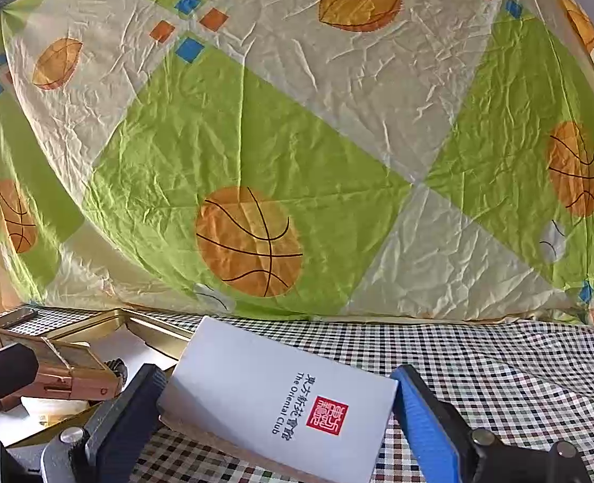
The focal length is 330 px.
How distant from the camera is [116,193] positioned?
0.46m

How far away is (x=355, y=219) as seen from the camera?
43.9 cm

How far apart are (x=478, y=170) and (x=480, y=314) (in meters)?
0.21

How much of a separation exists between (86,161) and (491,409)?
65.6 centimetres

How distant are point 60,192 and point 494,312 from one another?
2.556 ft

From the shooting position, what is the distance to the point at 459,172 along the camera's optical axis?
1.370 ft

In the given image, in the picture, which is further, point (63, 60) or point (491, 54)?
point (63, 60)

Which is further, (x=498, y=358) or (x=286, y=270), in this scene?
(x=286, y=270)

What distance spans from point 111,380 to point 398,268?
38.7cm

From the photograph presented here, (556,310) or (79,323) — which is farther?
(556,310)

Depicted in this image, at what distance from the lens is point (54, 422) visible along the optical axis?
16.8 cm

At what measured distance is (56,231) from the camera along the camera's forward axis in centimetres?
49.8

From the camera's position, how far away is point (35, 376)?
96 millimetres

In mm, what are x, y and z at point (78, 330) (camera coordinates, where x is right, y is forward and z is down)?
(-280, 340, 107)

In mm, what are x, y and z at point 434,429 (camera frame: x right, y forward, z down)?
(39, 74, 50)

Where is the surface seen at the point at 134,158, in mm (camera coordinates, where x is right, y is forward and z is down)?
(-249, 454, -136)

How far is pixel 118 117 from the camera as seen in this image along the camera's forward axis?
0.45 m

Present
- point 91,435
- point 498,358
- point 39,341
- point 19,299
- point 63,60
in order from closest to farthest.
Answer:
point 91,435 < point 39,341 < point 498,358 < point 63,60 < point 19,299

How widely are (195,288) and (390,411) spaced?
44.2 centimetres

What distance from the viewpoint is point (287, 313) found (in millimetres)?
480

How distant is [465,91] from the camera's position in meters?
0.40

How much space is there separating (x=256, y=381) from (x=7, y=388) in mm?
105

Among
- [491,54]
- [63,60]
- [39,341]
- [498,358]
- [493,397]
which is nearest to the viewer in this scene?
[39,341]
